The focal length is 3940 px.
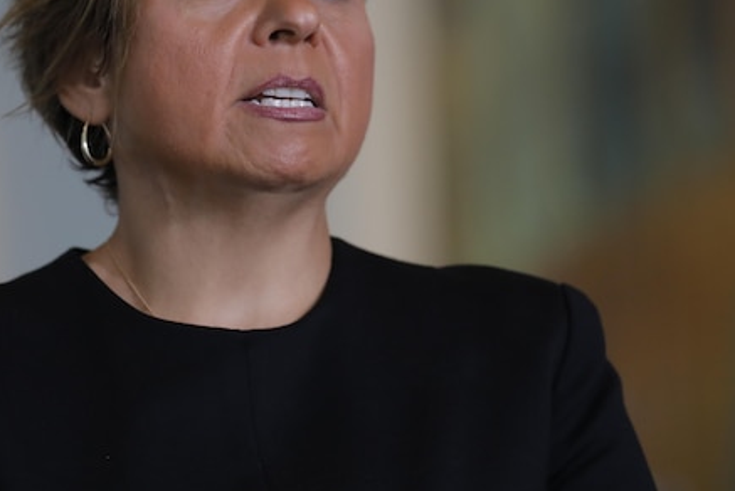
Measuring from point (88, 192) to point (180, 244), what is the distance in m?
14.8

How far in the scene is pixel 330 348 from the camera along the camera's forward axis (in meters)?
4.24

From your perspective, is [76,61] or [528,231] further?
[528,231]

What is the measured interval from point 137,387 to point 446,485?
367mm

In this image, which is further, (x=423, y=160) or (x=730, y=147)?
(x=423, y=160)

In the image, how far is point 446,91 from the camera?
14263 mm

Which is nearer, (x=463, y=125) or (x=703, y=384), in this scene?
(x=703, y=384)

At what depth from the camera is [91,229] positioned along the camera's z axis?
1930 cm

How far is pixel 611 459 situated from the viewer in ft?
13.6

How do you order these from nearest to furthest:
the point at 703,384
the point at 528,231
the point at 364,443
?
the point at 364,443 → the point at 703,384 → the point at 528,231

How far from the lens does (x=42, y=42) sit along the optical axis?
462 centimetres

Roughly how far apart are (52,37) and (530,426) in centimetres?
84

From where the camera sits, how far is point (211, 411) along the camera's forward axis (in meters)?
4.09

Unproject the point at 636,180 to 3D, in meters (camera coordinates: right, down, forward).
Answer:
(0.83, -0.20, 12.22)

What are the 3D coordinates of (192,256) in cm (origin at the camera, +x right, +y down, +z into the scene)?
(-19, 1, 431)

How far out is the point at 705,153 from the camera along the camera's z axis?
11600mm

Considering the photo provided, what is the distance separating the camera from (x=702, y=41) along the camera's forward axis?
37.8ft

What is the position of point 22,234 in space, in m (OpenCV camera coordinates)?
(-1.81, -0.06, 20.63)

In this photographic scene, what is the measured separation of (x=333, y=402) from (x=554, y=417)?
9.2 inches

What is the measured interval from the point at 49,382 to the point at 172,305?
24cm

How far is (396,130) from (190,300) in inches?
419

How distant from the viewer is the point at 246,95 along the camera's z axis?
13.8ft

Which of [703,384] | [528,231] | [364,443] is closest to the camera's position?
[364,443]
